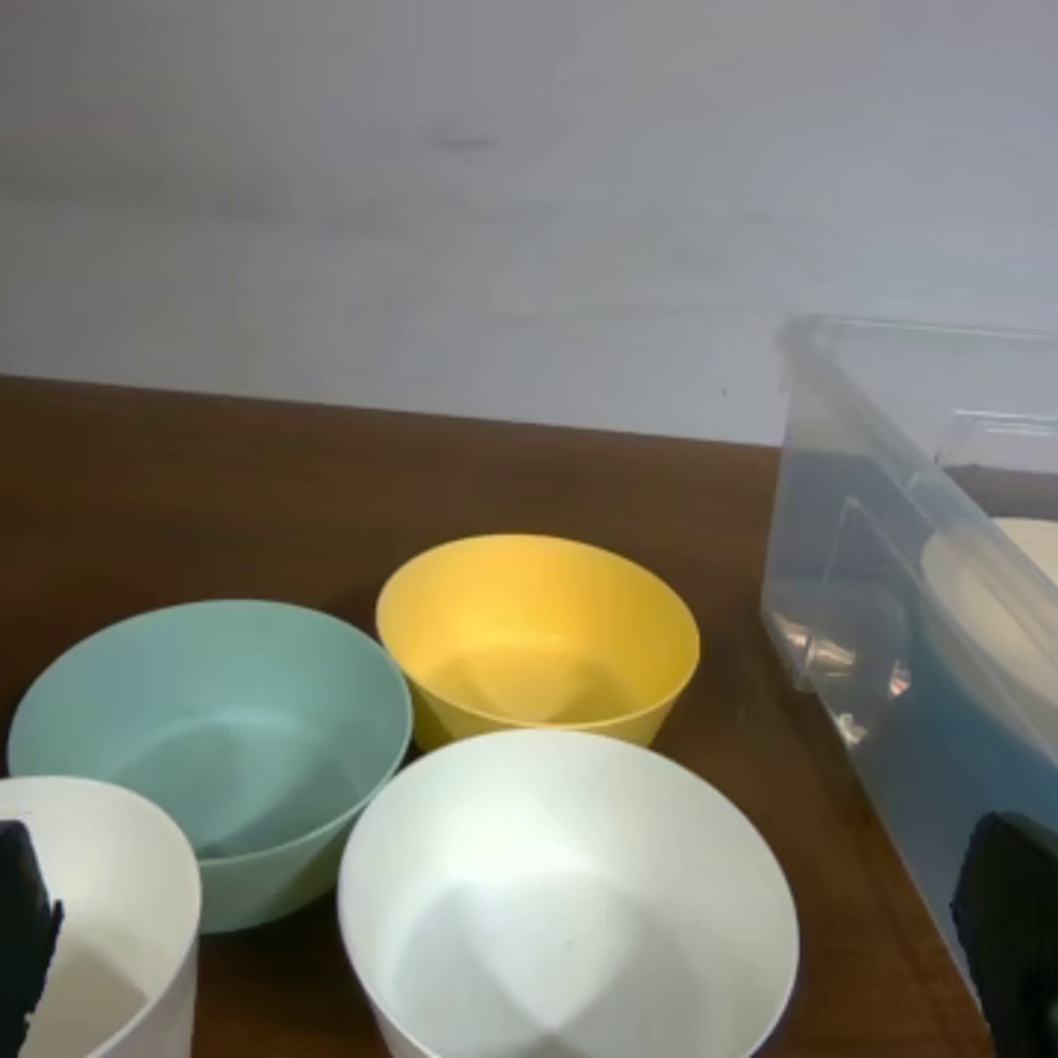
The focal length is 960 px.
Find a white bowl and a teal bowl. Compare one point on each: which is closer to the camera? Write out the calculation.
White bowl: pixel (574, 921), depth: about 28.7 cm
Teal bowl: pixel (227, 706), depth: about 34.8 cm
Depths: 28.7 < 34.8
Answer: white bowl
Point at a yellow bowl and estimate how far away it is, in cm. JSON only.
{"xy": [542, 636], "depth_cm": 41.0}
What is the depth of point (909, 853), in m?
0.322
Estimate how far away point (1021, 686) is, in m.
0.243
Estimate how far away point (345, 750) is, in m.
0.331
